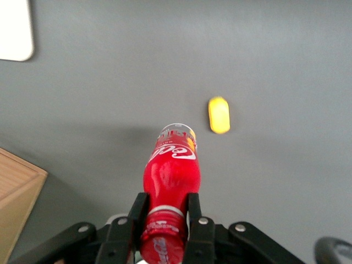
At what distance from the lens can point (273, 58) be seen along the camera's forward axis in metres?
0.461

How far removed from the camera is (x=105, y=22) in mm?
448

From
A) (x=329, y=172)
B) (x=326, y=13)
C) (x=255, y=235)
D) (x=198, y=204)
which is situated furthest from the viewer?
(x=329, y=172)

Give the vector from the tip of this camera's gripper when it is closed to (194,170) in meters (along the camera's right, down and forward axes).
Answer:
(0.022, -0.024, 0.006)

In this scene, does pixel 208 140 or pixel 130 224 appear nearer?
pixel 130 224

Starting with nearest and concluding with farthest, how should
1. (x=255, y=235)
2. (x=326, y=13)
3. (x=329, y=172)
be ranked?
(x=255, y=235) < (x=326, y=13) < (x=329, y=172)

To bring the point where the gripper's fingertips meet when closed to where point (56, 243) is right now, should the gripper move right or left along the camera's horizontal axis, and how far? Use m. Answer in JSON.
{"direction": "left", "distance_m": 0.045}

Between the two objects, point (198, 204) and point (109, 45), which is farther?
point (109, 45)

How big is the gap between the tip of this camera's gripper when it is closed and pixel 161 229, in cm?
4.1

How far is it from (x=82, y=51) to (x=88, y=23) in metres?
0.059

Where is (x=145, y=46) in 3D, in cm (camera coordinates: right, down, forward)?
(-7.1, -18.6, 46.0)

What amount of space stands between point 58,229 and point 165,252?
62.9 cm

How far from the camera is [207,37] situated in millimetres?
452

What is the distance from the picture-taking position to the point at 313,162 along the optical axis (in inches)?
20.94

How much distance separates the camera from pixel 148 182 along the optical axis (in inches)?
6.10

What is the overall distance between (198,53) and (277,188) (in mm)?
396

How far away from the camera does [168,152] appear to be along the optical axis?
169 mm

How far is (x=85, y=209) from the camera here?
580mm

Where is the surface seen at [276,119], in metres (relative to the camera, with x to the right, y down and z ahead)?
(0.234, -0.030, 0.501)

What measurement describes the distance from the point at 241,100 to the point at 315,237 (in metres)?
0.464

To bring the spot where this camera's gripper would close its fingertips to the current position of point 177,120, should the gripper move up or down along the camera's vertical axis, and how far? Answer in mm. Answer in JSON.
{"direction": "up", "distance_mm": 82}

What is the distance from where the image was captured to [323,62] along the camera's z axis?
0.461 meters

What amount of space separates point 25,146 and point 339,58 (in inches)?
30.30

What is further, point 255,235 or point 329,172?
point 329,172

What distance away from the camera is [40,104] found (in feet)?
1.637

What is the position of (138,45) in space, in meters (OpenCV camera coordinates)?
(-0.086, -0.189, 0.459)

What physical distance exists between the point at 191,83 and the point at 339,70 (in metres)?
0.329
